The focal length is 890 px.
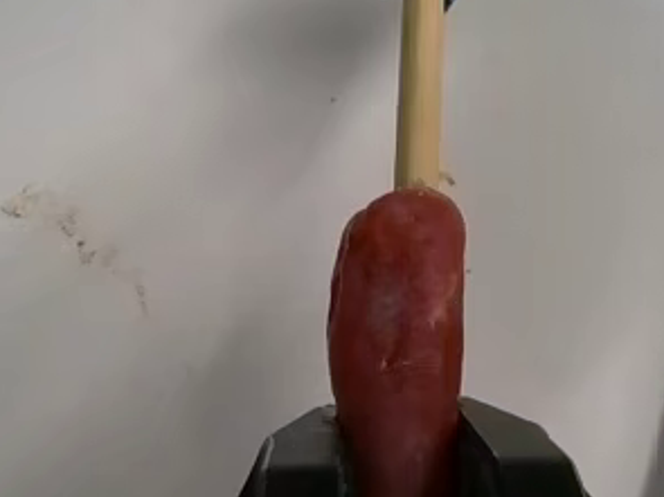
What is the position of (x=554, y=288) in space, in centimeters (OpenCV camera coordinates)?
(4.7, 0.9, 18.8)

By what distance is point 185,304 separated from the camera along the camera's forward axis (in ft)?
0.593

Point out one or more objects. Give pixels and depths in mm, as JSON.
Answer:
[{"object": "reddish-brown sausage", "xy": [401, 347], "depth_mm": 84}]

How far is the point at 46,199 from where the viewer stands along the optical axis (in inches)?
7.31

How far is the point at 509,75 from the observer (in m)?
0.212

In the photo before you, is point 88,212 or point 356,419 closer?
point 356,419

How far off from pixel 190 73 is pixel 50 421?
8.5 cm

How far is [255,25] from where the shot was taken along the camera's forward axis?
21.3 cm

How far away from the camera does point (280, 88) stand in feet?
0.674

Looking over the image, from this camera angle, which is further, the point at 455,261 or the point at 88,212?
the point at 88,212

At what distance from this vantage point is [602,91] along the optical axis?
0.213m

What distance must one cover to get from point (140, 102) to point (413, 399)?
135mm

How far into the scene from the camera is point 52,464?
0.162m

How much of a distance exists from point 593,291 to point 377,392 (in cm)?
11.6

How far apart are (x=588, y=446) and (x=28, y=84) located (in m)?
0.140

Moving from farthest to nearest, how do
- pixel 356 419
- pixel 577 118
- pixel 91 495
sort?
pixel 577 118, pixel 91 495, pixel 356 419

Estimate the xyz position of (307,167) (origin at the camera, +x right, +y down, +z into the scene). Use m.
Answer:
(-0.005, -0.017, 0.196)

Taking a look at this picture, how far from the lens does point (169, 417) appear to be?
169mm
